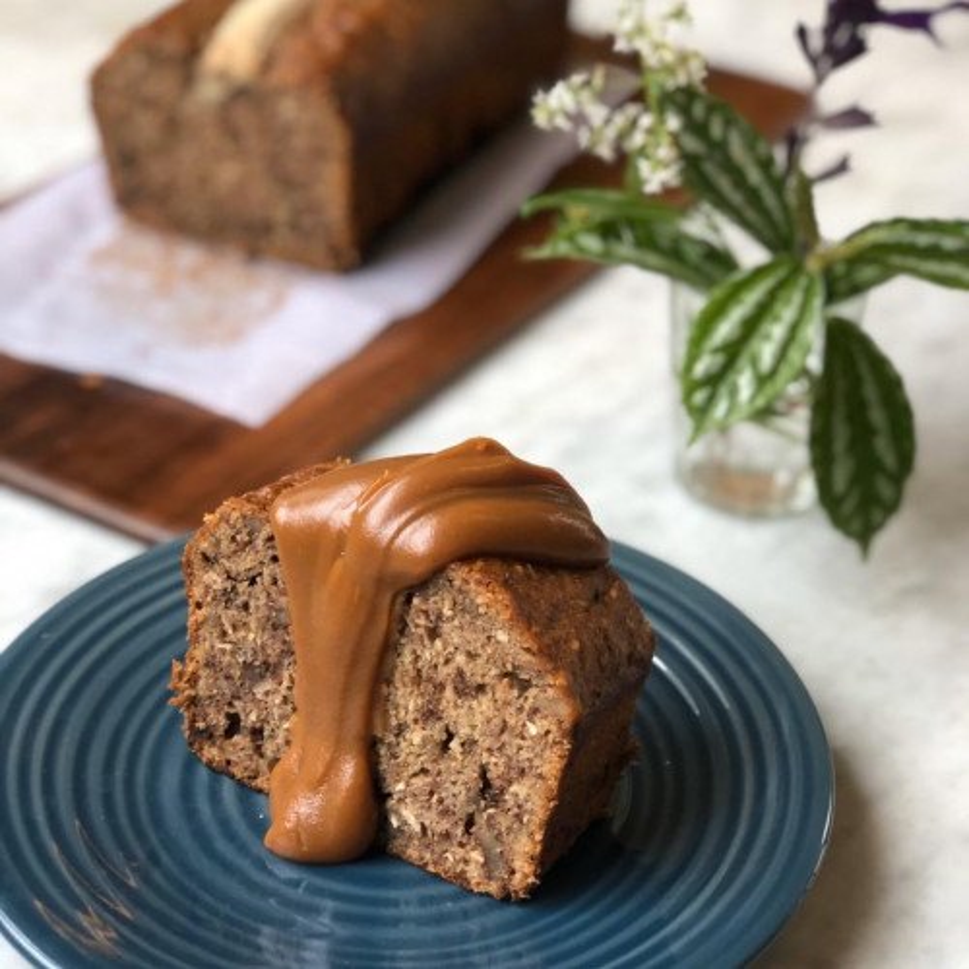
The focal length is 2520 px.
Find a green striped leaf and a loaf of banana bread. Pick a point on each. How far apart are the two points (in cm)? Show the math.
Green striped leaf: pixel (859, 435), depth ≈ 72.5 cm
Loaf of banana bread: pixel (442, 694), depth ≈ 60.7 cm
Difference across the image ≈ 13.5 cm
Depth difference = 72.5 - 60.7 = 11.8 cm
Total distance = √(difference across the image² + depth difference²) = √(13.5² + 11.8²) = 17.9 cm
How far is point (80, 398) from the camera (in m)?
0.838
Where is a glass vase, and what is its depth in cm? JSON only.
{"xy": [750, 444], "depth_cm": 77.8}
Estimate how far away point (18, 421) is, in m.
0.822
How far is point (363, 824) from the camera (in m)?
0.619
